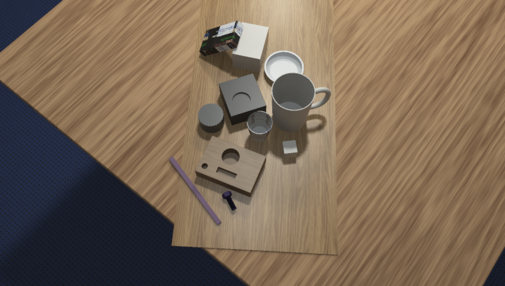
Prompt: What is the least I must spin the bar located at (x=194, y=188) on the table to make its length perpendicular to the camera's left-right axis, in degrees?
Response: 37 deg

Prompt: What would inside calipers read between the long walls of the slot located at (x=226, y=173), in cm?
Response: 1.1 cm

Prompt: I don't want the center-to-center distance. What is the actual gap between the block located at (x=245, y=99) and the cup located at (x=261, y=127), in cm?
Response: 1.4 cm

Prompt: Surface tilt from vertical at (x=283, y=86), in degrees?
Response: 3 deg

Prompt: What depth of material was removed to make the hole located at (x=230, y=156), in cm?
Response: 2.1 cm

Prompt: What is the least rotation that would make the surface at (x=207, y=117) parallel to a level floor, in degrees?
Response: 0 deg

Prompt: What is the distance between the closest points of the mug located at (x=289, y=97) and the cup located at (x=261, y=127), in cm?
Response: 1.1 cm

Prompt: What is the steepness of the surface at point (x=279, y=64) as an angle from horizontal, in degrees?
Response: 0 deg

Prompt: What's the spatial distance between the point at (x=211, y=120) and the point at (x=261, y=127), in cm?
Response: 9.8 cm

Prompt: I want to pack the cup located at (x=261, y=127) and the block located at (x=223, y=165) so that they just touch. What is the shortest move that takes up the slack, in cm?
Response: 2.6 cm

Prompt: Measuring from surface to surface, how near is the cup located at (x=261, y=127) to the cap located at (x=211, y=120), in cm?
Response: 5.0 cm

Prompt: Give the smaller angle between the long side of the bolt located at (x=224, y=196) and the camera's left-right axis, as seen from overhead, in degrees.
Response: 63 deg

